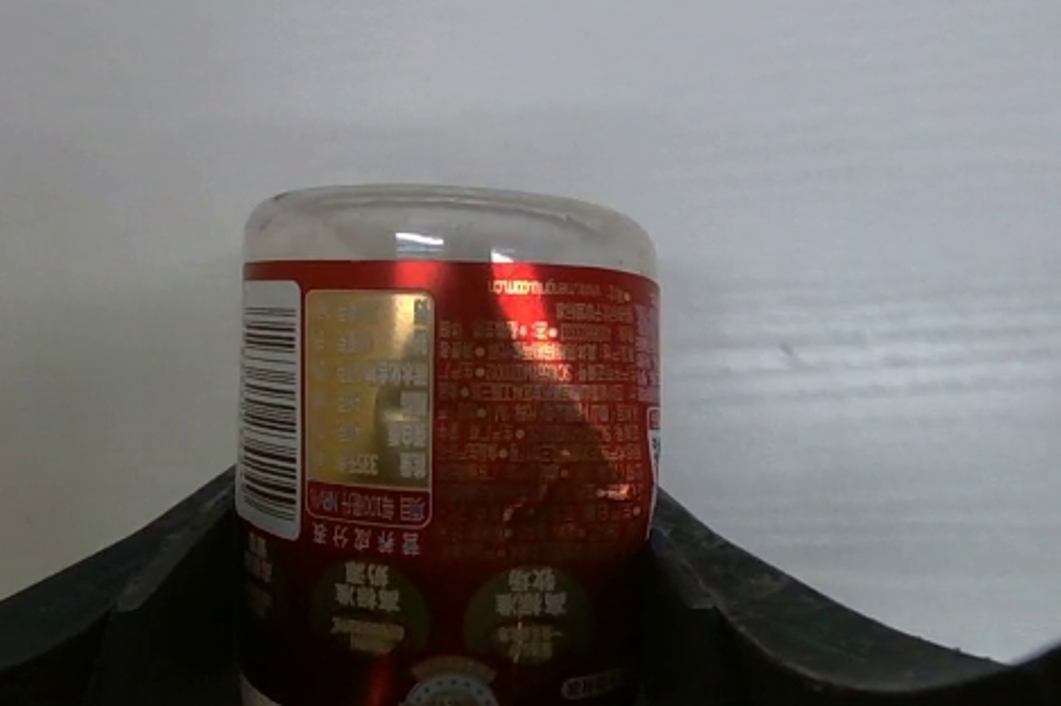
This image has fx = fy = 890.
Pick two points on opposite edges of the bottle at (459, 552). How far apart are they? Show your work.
Physical span: about 4.8 cm
Edges: (243, 552), (641, 552)
Apparent span = 641 - 243 = 398 px
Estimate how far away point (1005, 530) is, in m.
0.155
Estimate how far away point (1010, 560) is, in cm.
15.5
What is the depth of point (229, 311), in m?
0.164
